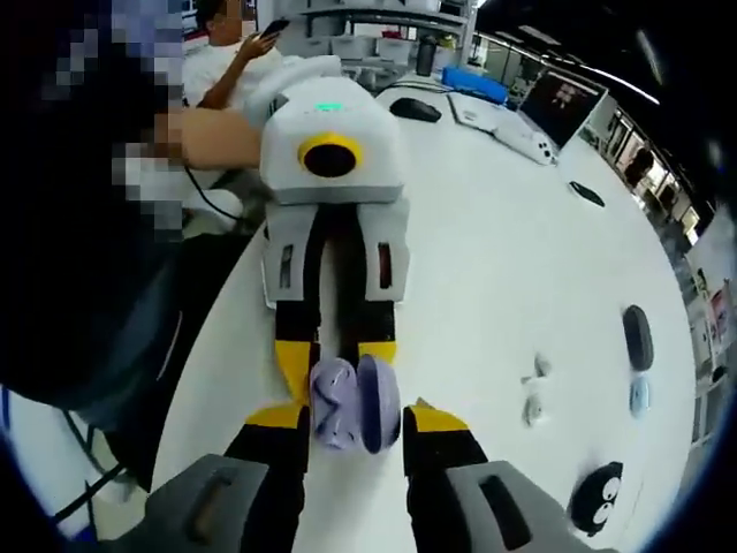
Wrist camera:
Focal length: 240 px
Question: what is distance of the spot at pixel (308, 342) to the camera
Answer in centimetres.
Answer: I'd say 12.9 centimetres.

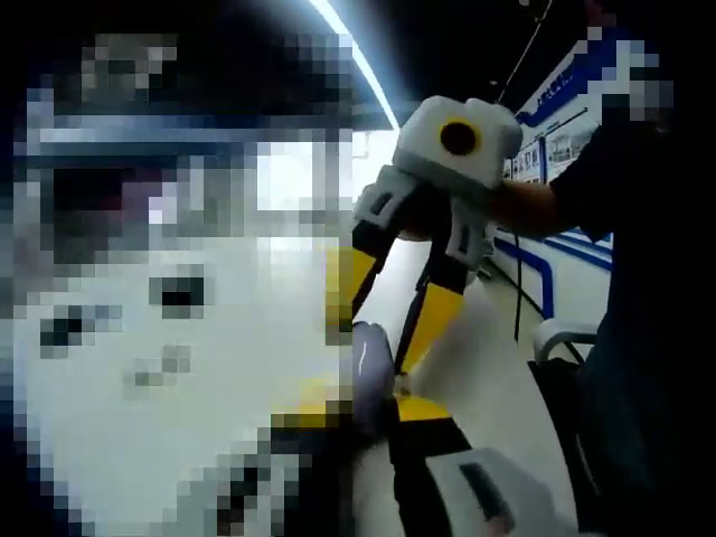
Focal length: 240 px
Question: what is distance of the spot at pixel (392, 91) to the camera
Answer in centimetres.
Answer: I'd say 272.8 centimetres.

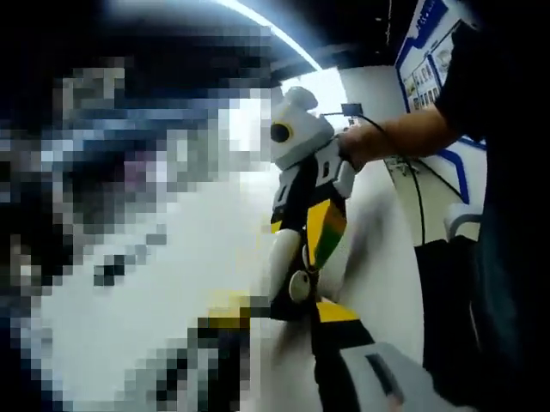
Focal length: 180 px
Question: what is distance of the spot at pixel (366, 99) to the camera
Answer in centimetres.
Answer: I'd say 327.7 centimetres.

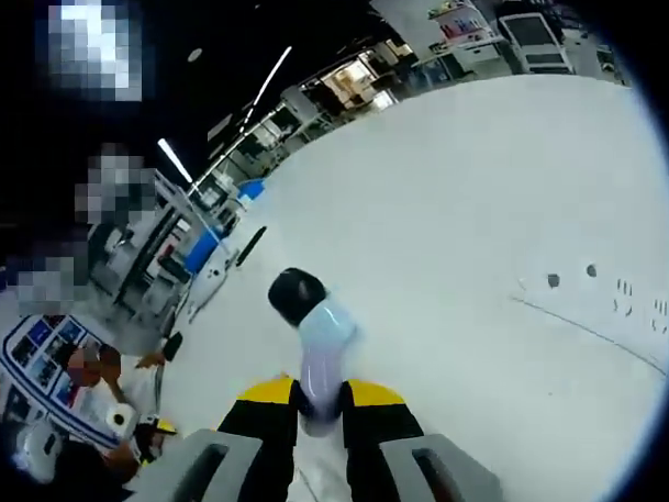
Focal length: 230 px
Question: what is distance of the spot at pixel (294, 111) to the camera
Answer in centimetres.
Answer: I'd say 489.1 centimetres.

